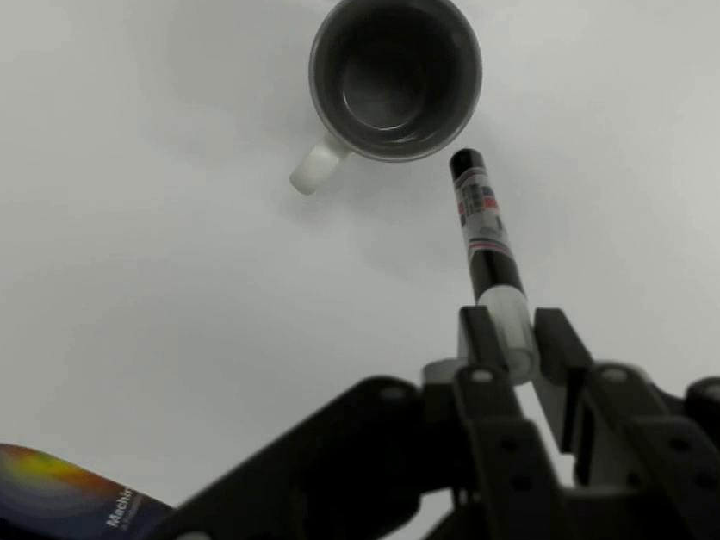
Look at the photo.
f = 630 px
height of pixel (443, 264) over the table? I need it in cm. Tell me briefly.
Measured up from the table, pixel (443, 264) is at 0.0 cm.
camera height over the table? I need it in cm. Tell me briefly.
The camera is 44.6 cm above the table.
